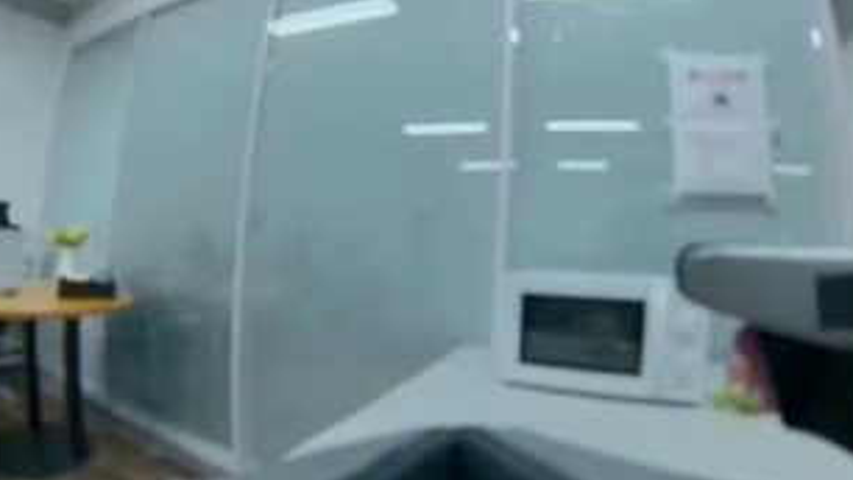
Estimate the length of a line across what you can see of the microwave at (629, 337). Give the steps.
Physical size ≈ 42.8 cm
Edge pixels: (497, 329), (709, 342)
Size in the image = √((709 - 497)² + (342 - 329)²) = 212 px
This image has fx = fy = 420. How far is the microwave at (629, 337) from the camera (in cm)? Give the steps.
Distance from the camera = focal length · physical size / size in the image = 420 · 42.8 / 212 = 84.8 cm
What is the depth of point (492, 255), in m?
1.291
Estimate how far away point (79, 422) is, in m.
1.374
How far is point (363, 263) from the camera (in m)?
1.425
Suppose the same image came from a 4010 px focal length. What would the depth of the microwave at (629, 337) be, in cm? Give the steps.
Distance from the camera = focal length · physical size / size in the image = 4010 · 42.8 / 212 = 809.6 cm
